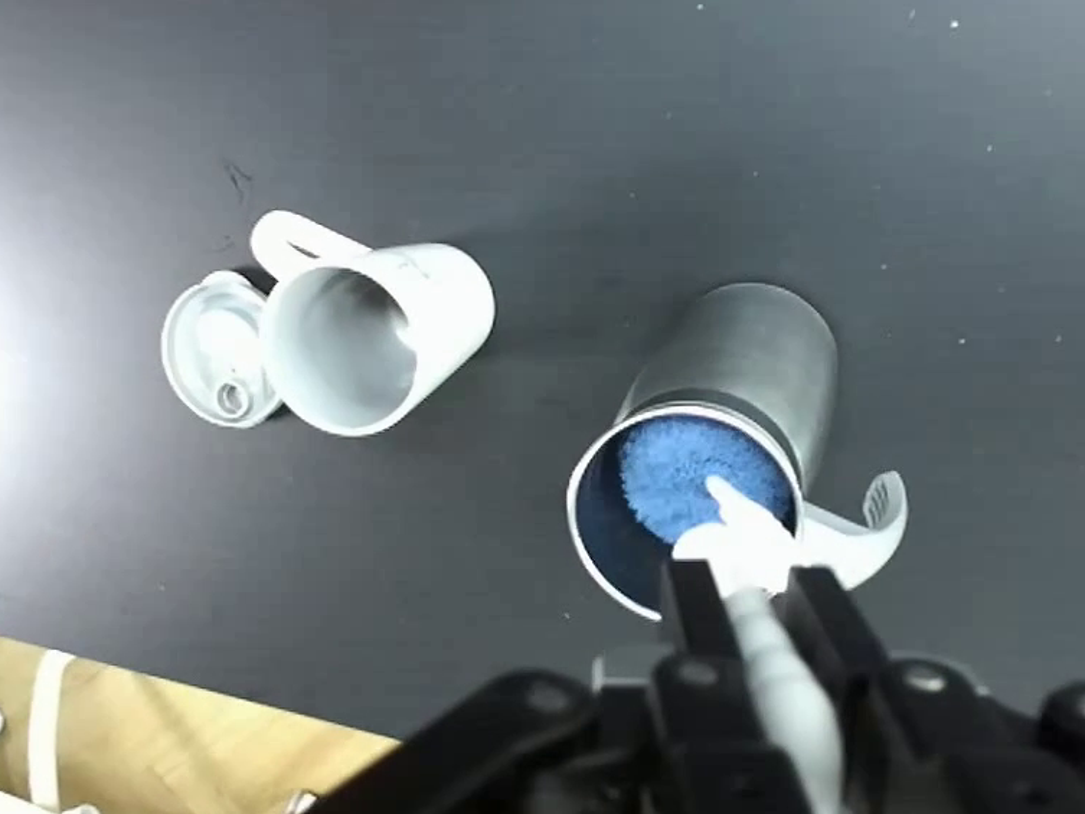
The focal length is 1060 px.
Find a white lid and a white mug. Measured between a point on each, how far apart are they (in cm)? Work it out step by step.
White lid: pixel (208, 333), depth ≈ 64.8 cm
White mug: pixel (330, 336), depth ≈ 54.8 cm
Gap across the image ≈ 9.9 cm
Depth gap = 64.8 − 54.8 = 10.0 cm
Straight-line distance = √(gap across the image² + depth gap²) = √(9.9² + 10.0²) = 14.1 cm
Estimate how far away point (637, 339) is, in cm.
59.1
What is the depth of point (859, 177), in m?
0.531
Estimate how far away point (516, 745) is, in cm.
11.1
